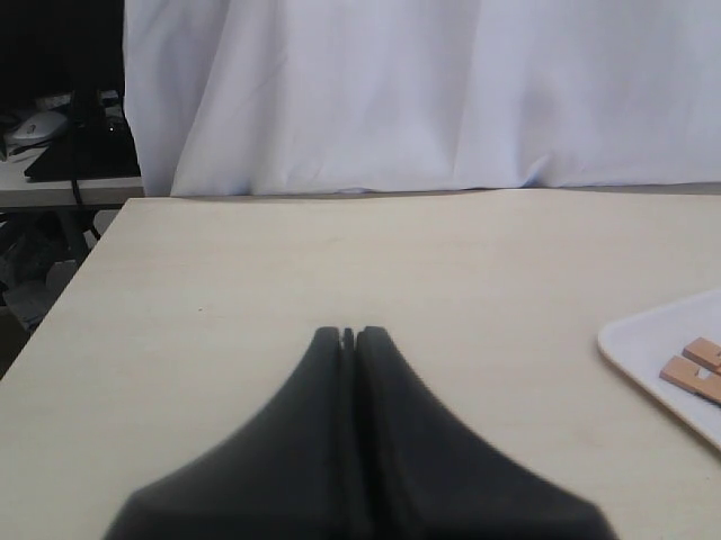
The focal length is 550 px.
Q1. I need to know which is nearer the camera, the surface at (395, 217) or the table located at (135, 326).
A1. That would be the table located at (135, 326).

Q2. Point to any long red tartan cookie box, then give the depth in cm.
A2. I can't tell, because I don't see any long red tartan cookie box.

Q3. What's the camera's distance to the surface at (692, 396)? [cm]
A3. 37.2 cm from the camera.

